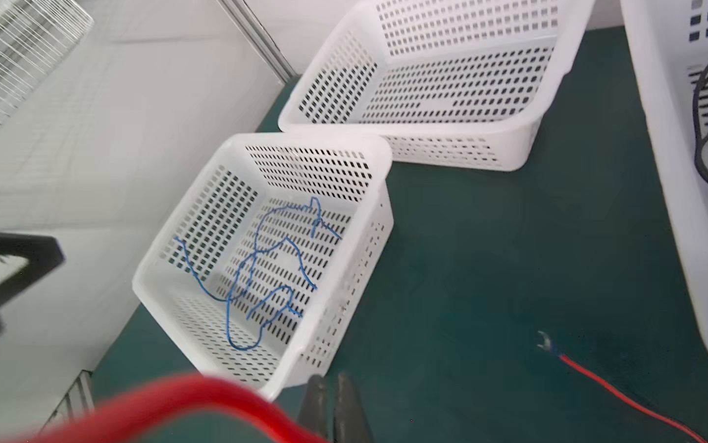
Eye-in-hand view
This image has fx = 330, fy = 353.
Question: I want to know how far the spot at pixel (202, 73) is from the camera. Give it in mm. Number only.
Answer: 663

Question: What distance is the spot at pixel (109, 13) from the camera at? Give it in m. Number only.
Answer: 0.528

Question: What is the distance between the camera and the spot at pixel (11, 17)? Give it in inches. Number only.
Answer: 16.9

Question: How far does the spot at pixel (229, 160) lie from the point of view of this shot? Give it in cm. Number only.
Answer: 53.0

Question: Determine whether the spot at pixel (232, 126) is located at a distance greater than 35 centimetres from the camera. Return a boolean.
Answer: true

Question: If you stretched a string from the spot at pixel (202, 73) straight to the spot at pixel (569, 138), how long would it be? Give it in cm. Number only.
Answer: 65.9

